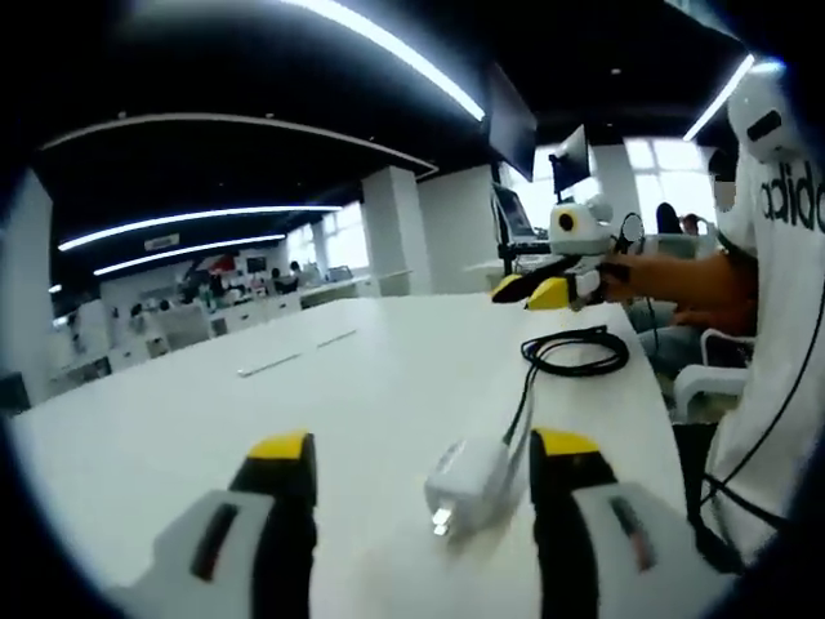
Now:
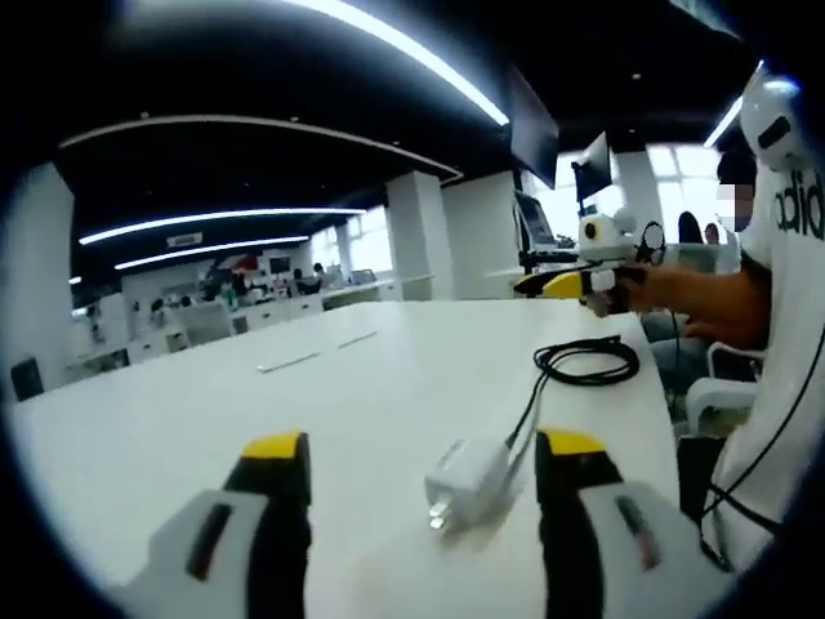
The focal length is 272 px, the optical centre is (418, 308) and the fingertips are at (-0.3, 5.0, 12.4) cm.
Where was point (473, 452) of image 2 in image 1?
[472, 453]
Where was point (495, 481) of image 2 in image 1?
[497, 482]
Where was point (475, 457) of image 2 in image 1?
[475, 459]
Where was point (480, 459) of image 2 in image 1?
[480, 461]
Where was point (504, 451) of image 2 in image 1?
[503, 451]
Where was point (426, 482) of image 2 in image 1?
[425, 488]
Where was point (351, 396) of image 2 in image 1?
[333, 398]
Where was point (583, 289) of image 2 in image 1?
[568, 287]
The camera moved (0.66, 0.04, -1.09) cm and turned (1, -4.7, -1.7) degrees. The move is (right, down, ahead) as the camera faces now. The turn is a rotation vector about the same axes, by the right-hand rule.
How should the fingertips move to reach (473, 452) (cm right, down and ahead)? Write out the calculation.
In image 1: (472, 453)
Lens distortion: large, but it has little effect on this depth
Without the rotation = (472, 453) rotated by (-1, 4.7, 1.7) degrees = (492, 464)
Disparity in x = 492 - 473 = 19 px
Pixels from centre = 492 - 418 = 74 px
Depth = (focal length * move right - pixels from centre * move ahead) / disparity = (272 * 0.66 - 74 * (-1.09)) / 19 = (179.52 - (-80.66)) / 19 = 260.18 / 19 = 13.7 cm
Right of the camera ≈ 3.1 cm
Down from the camera ≈ 8.1 cm
From the fingertips = (right, down, depth) - fingertips = (3.1, 8.1, 13.7) - (-0.3, 5.0, 12.4) = (3.4, 3.1, 1.3) cm
Would closing now pinch that exact spot? no
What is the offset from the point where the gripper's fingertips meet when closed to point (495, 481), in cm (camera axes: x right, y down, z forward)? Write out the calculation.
In image 1: (497, 482)
Lens distortion: large, but it has little effect on this depth
Without the rotation = (497, 482) rotated by (-1, 4.7, 1.7) degrees = (517, 496)
Disparity in x = 517 - 495 = 22 px
Pixels from centre = 517 - 418 = 99 px
Depth = (focal length * move right - pixels from centre * move ahead) / disparity = (272 * 0.66 - 99 * (-1.09)) / 22 = (179.52 - (-107.91)) / 22 = 287.43 / 22 = 13.1 cm
Right of the camera ≈ 4.5 cm
Down from the camera ≈ 10.1 cm
From the fingertips = (right, down, depth) - fingertips = (4.5, 10.1, 13.1) - (-0.3, 5.0, 12.4) = (4.8, 5.1, 0.7) cm
Would closing now pinch that exact spot? no
